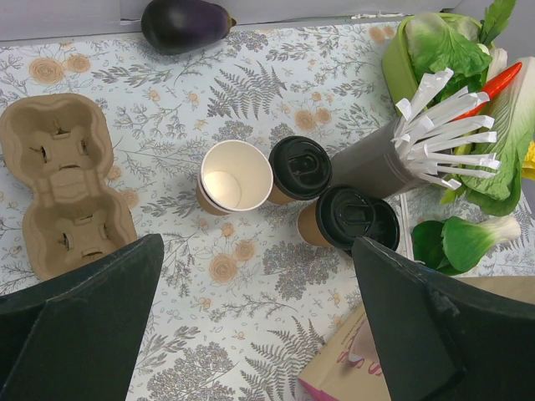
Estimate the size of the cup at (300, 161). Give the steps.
Physical size ≈ 8.3 cm
Edge pixels: (299, 199), (301, 136)
Size in the image = √((301 − 299)² + (199 − 136)²) = 63 px
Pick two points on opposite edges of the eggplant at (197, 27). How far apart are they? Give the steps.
Physical size ≈ 13.6 cm
Edge pixels: (141, 27), (231, 27)
Size in the image = 231 − 141 = 90 px
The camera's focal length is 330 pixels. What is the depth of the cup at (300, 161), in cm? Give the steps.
Depth = focal length × physical size ÷ size in the image = 330 × 8.3 ÷ 63 = 43.5 cm
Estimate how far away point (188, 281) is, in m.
0.440
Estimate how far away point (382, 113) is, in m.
0.639
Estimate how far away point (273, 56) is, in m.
0.574
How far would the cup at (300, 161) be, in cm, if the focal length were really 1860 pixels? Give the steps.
Depth = focal length × physical size ÷ size in the image = 1860 × 8.3 ÷ 63 = 245.0 cm
